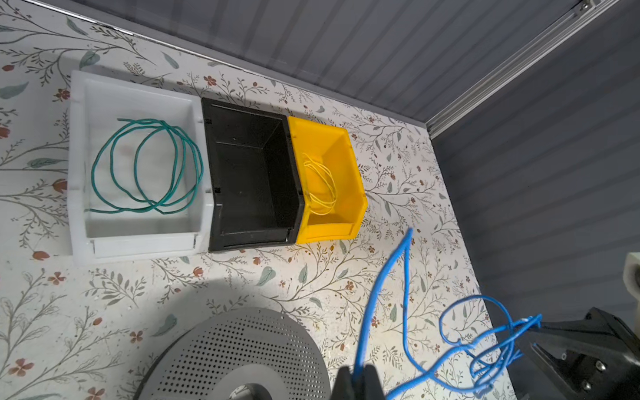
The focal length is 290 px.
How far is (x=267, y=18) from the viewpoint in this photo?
536mm

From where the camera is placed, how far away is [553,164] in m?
0.631

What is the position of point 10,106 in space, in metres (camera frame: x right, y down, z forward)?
(-0.333, -0.094, 0.368)

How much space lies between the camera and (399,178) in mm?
696

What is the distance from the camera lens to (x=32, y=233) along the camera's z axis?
33.1 cm

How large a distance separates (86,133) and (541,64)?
880 mm

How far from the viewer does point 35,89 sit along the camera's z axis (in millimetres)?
386

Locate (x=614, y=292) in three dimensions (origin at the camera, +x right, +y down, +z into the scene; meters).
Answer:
(0.605, 0.176, 0.523)

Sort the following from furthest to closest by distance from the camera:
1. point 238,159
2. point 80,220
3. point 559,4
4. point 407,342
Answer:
point 559,4, point 407,342, point 238,159, point 80,220

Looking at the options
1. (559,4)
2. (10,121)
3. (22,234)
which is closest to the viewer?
(22,234)

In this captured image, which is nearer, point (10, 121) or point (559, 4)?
point (10, 121)

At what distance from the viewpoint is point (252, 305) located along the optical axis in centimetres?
41.0

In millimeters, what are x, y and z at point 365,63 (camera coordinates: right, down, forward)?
(105, -283, 657)

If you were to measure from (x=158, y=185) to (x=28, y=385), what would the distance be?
0.710 feet

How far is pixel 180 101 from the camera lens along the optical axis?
0.389 meters

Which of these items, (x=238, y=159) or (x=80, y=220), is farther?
(x=238, y=159)

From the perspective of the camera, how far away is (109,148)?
0.389 metres

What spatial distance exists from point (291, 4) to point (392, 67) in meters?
0.272

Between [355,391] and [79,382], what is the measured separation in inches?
13.49

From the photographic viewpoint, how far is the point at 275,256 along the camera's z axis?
45.4 cm

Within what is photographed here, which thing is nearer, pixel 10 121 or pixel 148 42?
pixel 10 121

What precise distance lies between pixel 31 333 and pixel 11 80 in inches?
10.40

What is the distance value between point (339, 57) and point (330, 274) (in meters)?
0.426
